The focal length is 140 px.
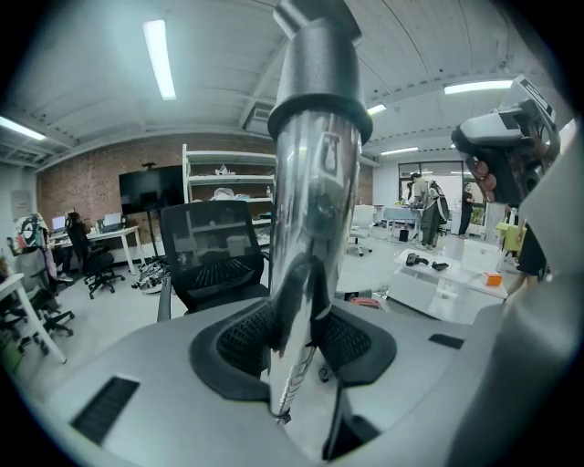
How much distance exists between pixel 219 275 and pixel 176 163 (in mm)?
2982

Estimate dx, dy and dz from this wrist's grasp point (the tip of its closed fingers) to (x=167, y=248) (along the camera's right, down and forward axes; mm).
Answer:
(-597, 27, 427)

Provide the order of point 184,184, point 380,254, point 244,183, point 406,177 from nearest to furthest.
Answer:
point 184,184 → point 380,254 → point 244,183 → point 406,177

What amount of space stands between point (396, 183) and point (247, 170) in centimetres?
636.2

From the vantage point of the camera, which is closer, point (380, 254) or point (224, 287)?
point (224, 287)

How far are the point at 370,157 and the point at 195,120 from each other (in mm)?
6500

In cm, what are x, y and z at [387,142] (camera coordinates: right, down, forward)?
(321.6, -296.3, 357.7)

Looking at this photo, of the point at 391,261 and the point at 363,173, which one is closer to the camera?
the point at 391,261

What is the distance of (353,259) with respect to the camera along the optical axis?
88.61 inches

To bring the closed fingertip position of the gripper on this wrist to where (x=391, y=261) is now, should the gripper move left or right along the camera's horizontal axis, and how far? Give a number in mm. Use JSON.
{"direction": "right", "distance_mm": 1733}

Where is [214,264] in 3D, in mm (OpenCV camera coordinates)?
(-401, 172, 678)

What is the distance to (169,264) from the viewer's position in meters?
0.52

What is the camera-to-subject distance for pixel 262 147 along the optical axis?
3.12 m

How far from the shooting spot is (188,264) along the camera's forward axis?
0.59m

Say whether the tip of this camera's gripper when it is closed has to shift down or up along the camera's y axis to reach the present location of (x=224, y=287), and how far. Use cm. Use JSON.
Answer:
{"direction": "down", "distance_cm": 26.4}

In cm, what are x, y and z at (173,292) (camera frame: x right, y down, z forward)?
(-139.9, 72.9, 130.3)

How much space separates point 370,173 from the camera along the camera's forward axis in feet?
19.31

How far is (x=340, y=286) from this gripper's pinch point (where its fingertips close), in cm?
166.1

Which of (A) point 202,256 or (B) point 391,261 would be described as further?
(B) point 391,261

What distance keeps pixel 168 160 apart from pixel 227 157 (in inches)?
51.75

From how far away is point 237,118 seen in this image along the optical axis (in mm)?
2584

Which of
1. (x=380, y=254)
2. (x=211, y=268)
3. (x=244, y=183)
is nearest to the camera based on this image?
(x=211, y=268)

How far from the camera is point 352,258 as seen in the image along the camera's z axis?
2.27m

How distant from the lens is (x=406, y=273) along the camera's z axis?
3.558 ft

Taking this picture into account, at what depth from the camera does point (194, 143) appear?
2.33 meters

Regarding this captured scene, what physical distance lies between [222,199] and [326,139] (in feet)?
8.82

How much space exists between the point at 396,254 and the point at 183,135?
16.441 ft
